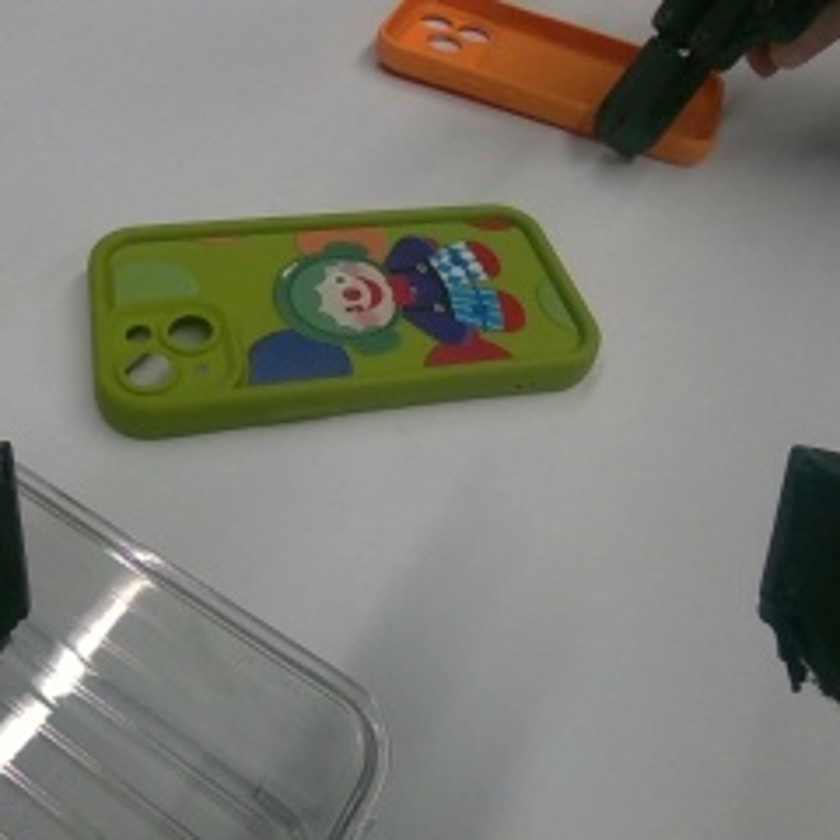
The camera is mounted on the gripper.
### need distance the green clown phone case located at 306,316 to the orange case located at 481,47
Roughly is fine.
Straight line: 21 cm.

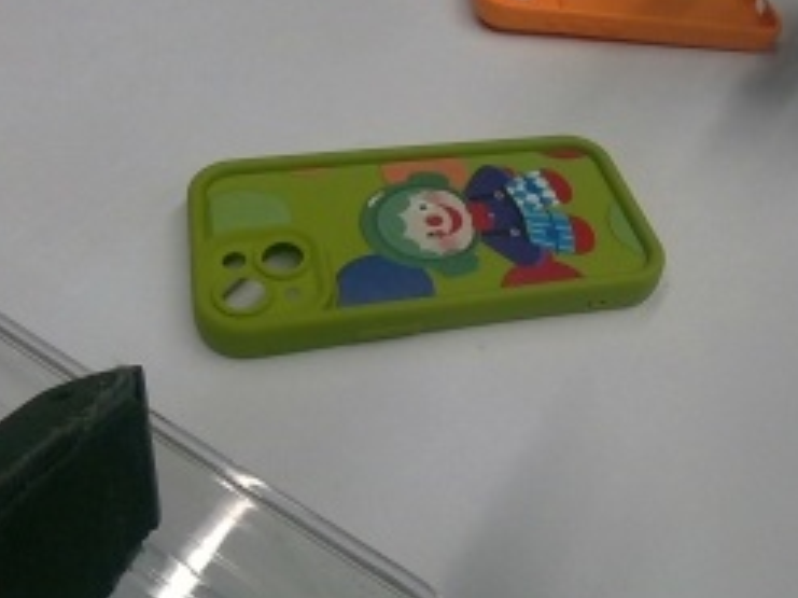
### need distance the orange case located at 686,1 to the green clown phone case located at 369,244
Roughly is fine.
Straight line: 25 cm.

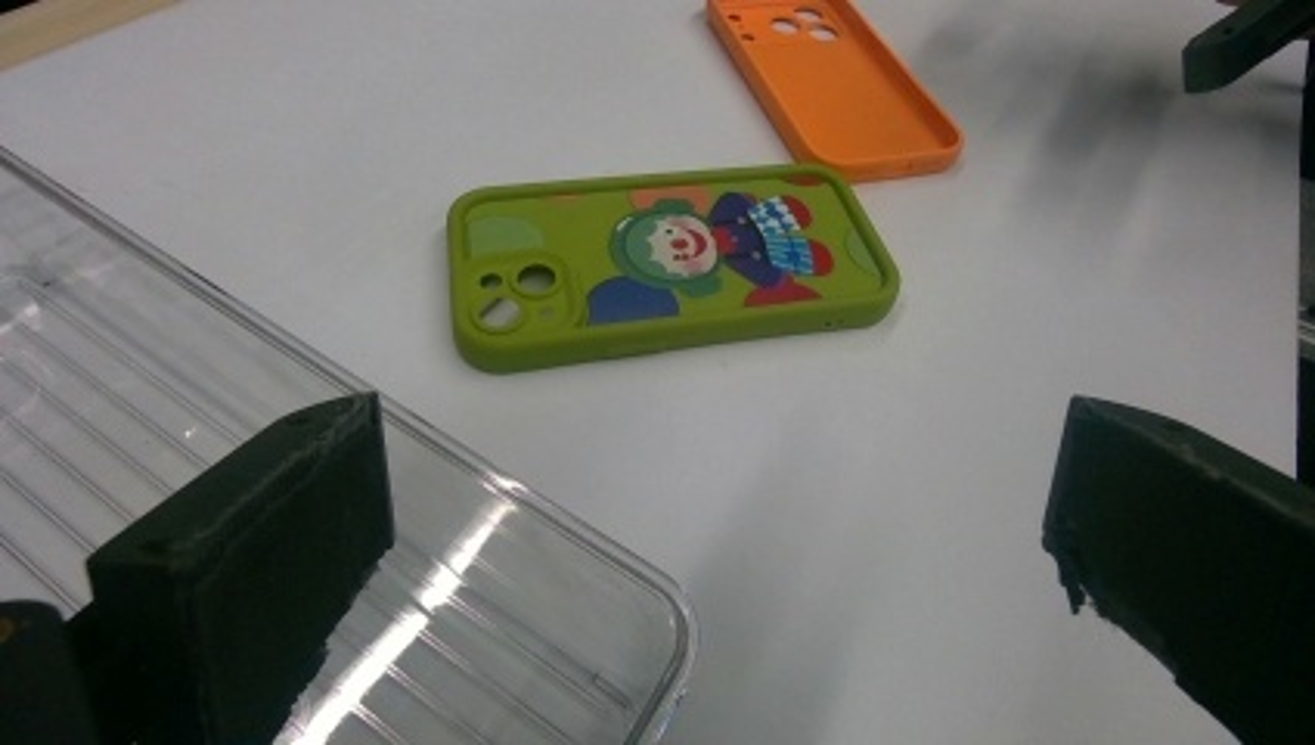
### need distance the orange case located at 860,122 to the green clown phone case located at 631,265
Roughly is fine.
Straight line: 15 cm.

